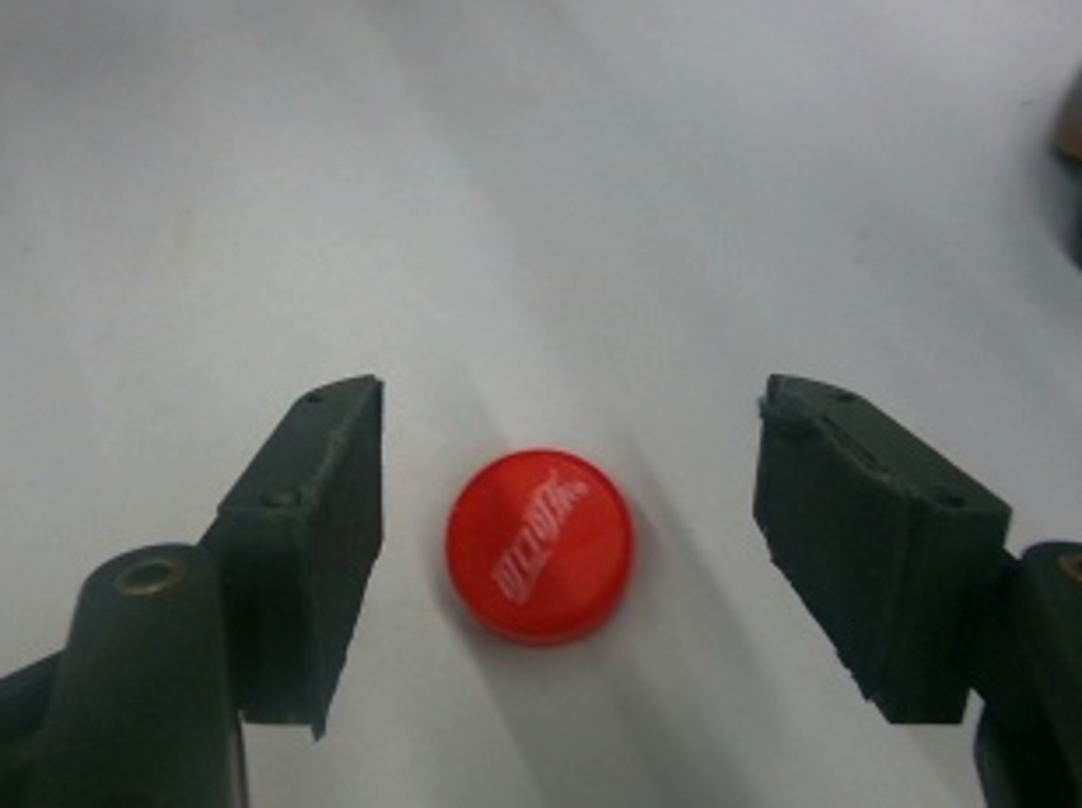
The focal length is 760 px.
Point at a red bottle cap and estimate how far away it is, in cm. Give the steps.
Location: (541, 543)
Opposite edges: (539, 449), (539, 645)
Span in pixels = 645 − 449 = 196 px
Real span ≈ 2.9 cm
Depth = focal length × real span ÷ span in pixels = 760 × 2.9 ÷ 196 = 11.2 cm
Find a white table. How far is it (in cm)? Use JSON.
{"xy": [113, 232], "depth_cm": 15.7}
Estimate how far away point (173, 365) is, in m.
0.144
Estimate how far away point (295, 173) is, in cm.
15.8
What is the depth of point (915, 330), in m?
0.132
